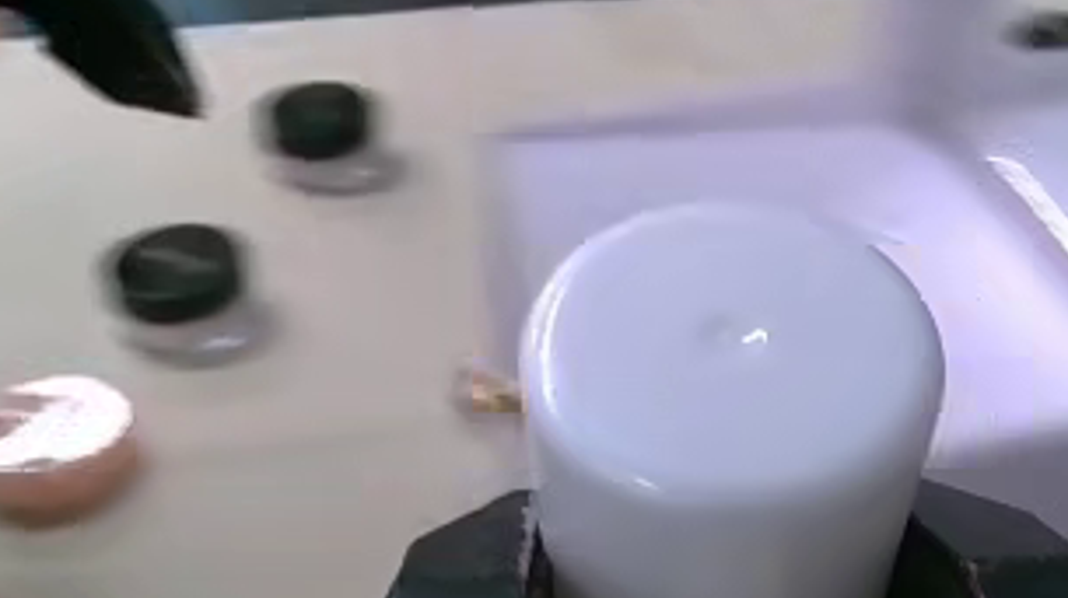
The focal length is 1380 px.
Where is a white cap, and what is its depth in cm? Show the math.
Location: (726, 445)
Edges: (541, 533), (901, 533)
Apparent size = 901 − 541 = 360 px
Actual size ≈ 2.2 cm
Distance from the camera = focal length × actual size ÷ apparent size = 1380 × 2.2 ÷ 360 = 8.4 cm
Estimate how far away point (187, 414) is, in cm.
47.7
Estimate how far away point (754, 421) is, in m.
0.078
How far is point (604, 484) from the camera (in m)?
0.078
